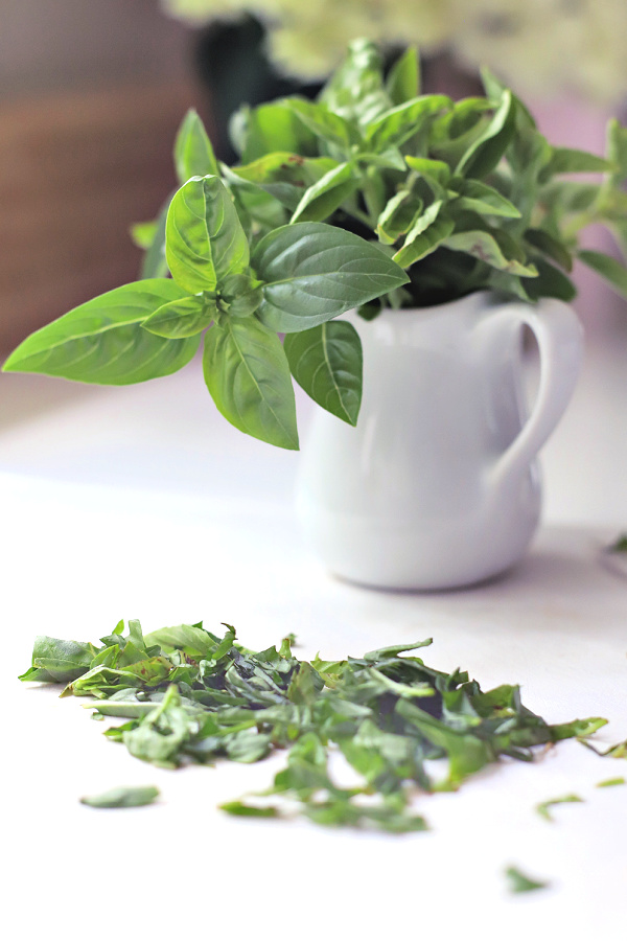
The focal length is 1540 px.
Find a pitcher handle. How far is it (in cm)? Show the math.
Position in the image: (552, 377)
Opposite edges: (523, 467), (560, 302)
Size in the image = √((560 - 523)² + (467 - 302)²) = 169 px
True size ≈ 5.6 cm
Distance from the camera = focal length · true size / size in the image = 1540 · 5.6 / 169 = 51.0 cm
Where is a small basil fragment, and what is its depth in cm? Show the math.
Position in the image: (122, 798)
Opposite edges: (80, 802), (158, 794)
Size in the image = √((158 - 80)² + (802 - 794)²) = 78 px
True size ≈ 2.0 cm
Distance from the camera = focal length · true size / size in the image = 1540 · 2.0 / 78 = 39.5 cm
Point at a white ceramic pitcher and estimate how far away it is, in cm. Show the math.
Position in the image: (439, 445)
Opposite edges: (353, 579), (541, 301)
Size in the image = √((541 - 353)² + (579 - 301)²) = 336 px
True size ≈ 11.5 cm
Distance from the camera = focal length · true size / size in the image = 1540 · 11.5 / 336 = 52.7 cm
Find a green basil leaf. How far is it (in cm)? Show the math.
Position in the image: (319, 275)
Opposite edges: (262, 280), (397, 266)
Size in the image = √((397 - 262)² + (280 - 266)²) = 136 px
True size ≈ 3.9 cm
Distance from the camera = focal length · true size / size in the image = 1540 · 3.9 / 136 = 44.2 cm
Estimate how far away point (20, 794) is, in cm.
41.3
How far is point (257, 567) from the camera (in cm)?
57.5
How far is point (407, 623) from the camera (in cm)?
52.0
